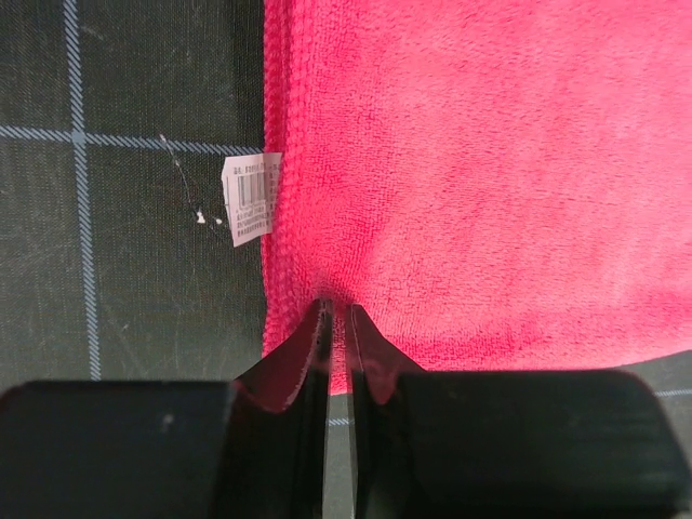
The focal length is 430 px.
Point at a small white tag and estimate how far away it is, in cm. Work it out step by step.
Pixel: (251, 175)
Edge pixels: (250, 156), (257, 235)
Span in pixels = √((257 − 250)² + (235 − 156)²) = 79 px
Physical span ≈ 2.5 cm
Depth = focal length × physical span / span in pixels = 430 × 2.5 / 79 = 13.6 cm
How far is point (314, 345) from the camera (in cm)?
10.3
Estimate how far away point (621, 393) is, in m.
0.034
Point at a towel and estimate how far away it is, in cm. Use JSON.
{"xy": [487, 178], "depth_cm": 14.8}
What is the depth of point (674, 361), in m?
0.221
